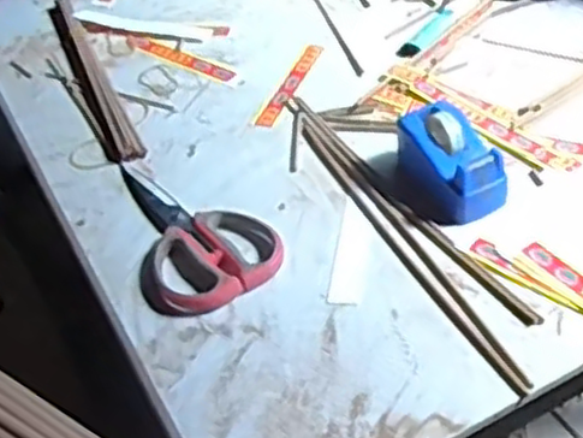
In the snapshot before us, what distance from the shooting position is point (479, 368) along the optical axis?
1.878ft

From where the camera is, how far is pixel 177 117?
0.83 m

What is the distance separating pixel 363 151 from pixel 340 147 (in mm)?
21

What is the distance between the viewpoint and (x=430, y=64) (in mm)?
837

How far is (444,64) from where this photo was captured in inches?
32.92

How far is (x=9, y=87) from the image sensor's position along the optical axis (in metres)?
0.90

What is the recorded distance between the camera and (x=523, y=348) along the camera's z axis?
1.886 ft

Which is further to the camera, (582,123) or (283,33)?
(283,33)

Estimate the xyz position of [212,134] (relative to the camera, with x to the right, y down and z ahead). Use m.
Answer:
(-0.069, -0.076, 0.806)

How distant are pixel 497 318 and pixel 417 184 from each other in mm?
137

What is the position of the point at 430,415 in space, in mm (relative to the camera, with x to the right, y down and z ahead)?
(92, 129, 547)

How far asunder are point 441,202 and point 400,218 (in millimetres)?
39

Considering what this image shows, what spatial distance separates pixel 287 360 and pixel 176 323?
93 millimetres

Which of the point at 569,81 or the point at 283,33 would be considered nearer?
the point at 569,81

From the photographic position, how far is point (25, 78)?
905 millimetres

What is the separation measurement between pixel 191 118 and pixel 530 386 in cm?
42.7

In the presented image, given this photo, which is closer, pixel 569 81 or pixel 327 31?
pixel 569 81

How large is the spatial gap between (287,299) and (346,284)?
0.05 m

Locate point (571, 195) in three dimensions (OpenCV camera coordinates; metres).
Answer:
(0.230, -0.019, 0.683)

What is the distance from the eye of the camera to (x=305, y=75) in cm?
85.5

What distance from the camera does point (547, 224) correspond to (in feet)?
2.16
